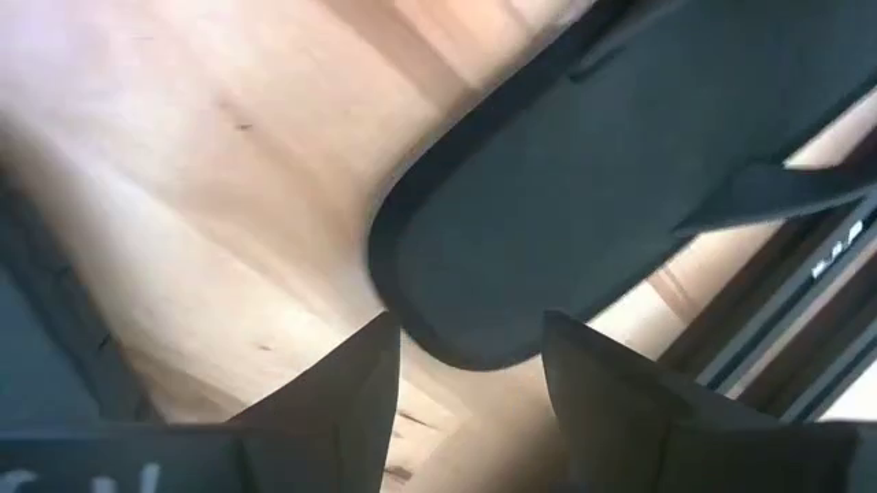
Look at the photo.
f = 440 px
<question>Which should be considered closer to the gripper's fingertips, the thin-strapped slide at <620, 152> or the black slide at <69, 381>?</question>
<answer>thin-strapped slide</answer>
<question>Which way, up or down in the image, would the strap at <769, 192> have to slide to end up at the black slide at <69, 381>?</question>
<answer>down</answer>
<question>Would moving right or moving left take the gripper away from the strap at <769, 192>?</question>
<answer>left</answer>
